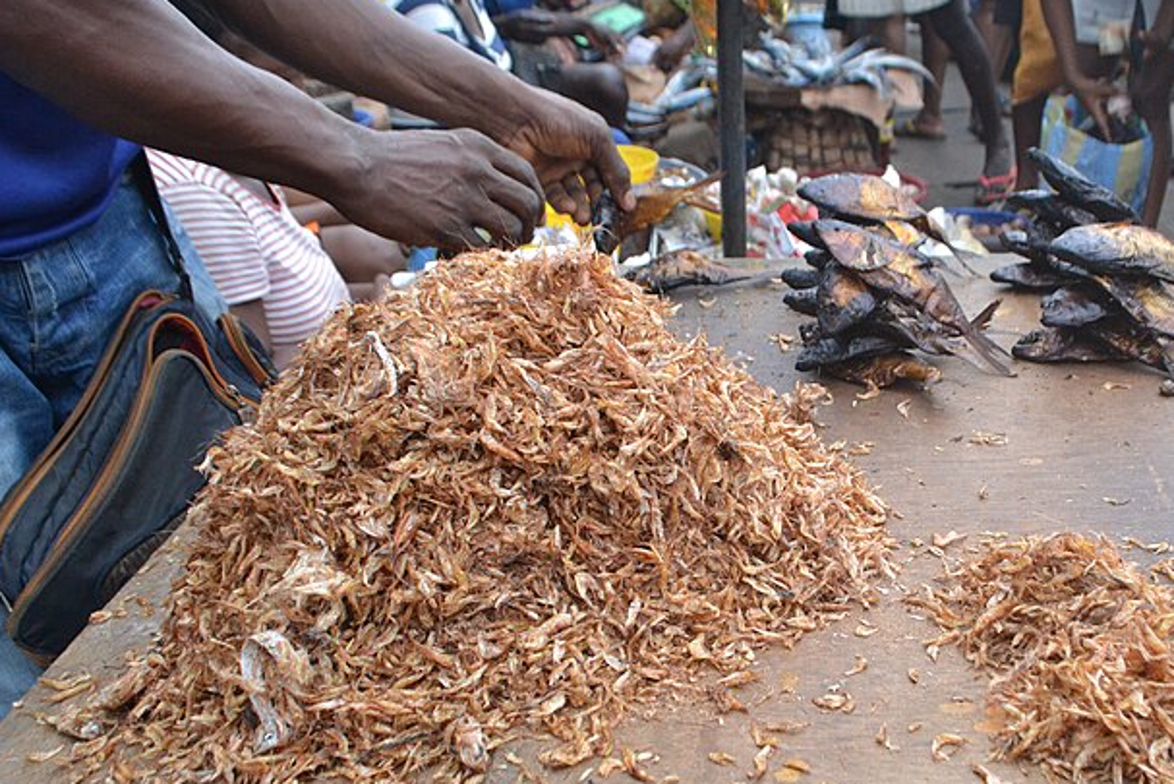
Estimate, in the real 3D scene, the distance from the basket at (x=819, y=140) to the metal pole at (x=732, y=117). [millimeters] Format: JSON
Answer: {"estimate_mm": 1212}
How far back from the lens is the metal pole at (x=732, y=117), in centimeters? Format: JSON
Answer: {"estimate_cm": 205.2}
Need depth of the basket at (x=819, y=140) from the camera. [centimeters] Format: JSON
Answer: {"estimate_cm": 321.6}
